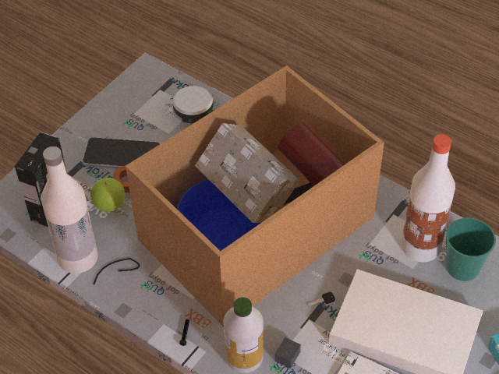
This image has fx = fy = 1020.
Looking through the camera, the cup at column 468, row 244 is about 6 feet away.
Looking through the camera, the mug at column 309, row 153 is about 6 feet away.
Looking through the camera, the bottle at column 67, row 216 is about 6 feet away.
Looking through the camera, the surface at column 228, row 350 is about 6 feet away.
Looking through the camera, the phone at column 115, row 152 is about 7 feet away.
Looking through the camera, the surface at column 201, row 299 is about 6 feet away.
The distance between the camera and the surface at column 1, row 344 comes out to 9 feet.
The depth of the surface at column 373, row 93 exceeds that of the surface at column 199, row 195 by 4 feet.
